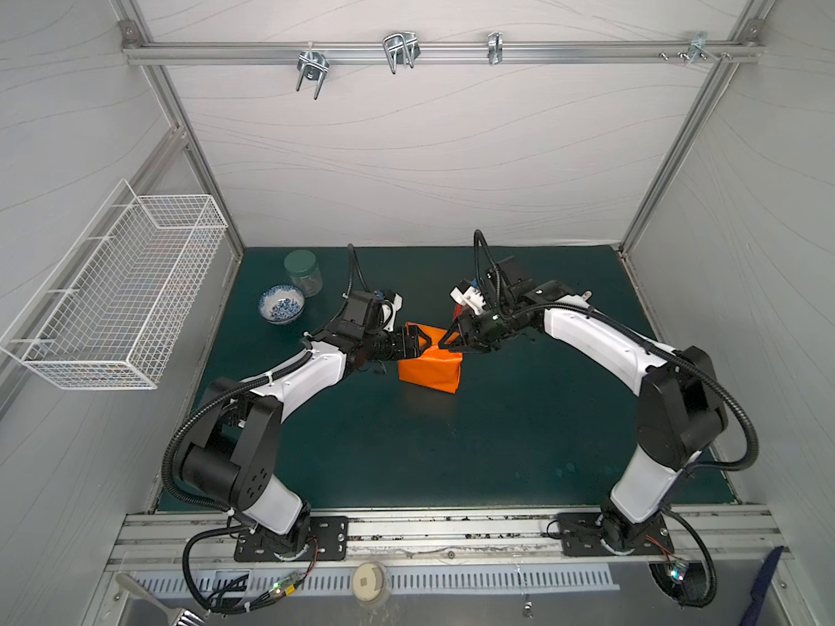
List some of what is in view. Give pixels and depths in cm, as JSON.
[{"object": "aluminium base rail", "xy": [139, 537], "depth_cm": 76.4}, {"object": "blue white ceramic bowl", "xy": [281, 304], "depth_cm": 109.5}, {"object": "green lidded glass jar", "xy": [302, 266], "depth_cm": 105.6}, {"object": "white wire basket", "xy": [100, 317], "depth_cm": 68.2}, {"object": "round white puck", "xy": [368, 578], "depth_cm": 62.0}, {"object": "blue handled tool", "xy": [757, 592], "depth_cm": 70.3}]
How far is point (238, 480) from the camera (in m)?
0.441
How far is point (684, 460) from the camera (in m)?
0.479
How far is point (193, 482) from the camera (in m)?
0.461
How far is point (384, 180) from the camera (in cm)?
110.0
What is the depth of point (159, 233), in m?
0.821
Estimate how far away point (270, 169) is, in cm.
105.8
